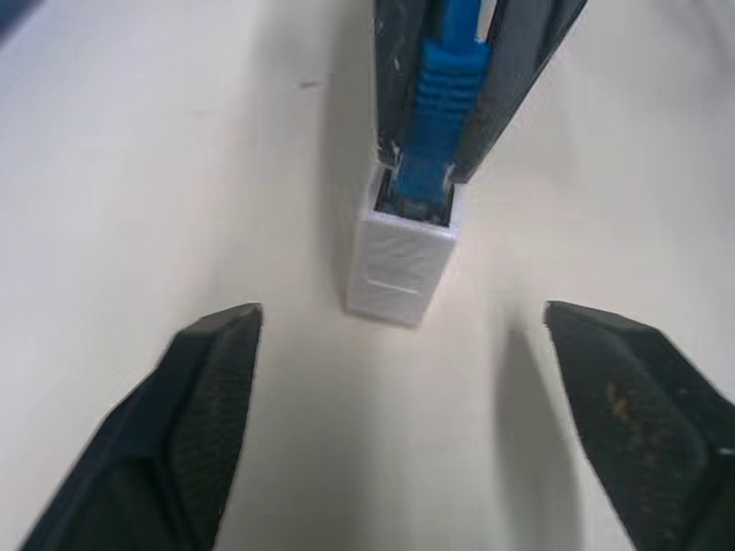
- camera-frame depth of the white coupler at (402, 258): 4 inches
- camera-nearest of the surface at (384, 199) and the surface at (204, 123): The surface at (384, 199)
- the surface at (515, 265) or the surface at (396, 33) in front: The surface at (396, 33)
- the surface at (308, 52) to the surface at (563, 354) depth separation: 2 inches
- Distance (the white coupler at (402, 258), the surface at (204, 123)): 3 inches
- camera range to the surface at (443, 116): 3 inches
